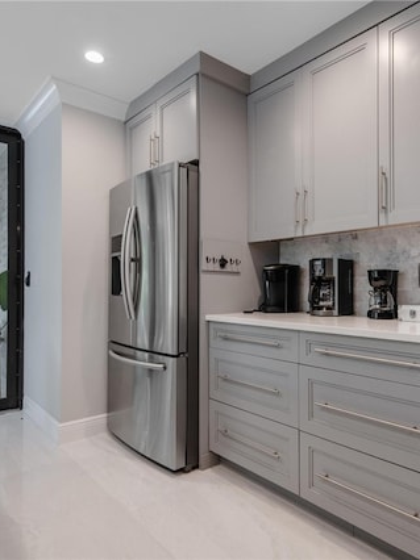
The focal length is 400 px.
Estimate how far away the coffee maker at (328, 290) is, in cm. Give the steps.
Edges: (331, 257), (331, 316)
True span ≈ 34.6 cm
Apparent span = 316 - 257 = 59 px
Distance = focal length · true span / apparent span = 400 · 34.6 / 59 = 234.6 cm
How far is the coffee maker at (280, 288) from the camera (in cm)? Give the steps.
Edges: (280, 263), (280, 312)
True span ≈ 32.3 cm
Apparent span = 312 - 263 = 49 px
Distance = focal length · true span / apparent span = 400 · 32.3 / 49 = 263.7 cm
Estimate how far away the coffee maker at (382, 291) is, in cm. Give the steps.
Edges: (383, 269), (382, 319)
True span ≈ 27.2 cm
Apparent span = √((383 - 382)² + (319 - 269)²) = 50 px
Distance = focal length · true span / apparent span = 400 · 27.2 / 50 = 217.6 cm
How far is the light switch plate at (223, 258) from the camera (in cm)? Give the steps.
Edges: (199, 255), (242, 255)
True span ≈ 26.8 cm
Apparent span = 242 - 199 = 43 px
Distance = focal length · true span / apparent span = 400 · 26.8 / 43 = 249.3 cm
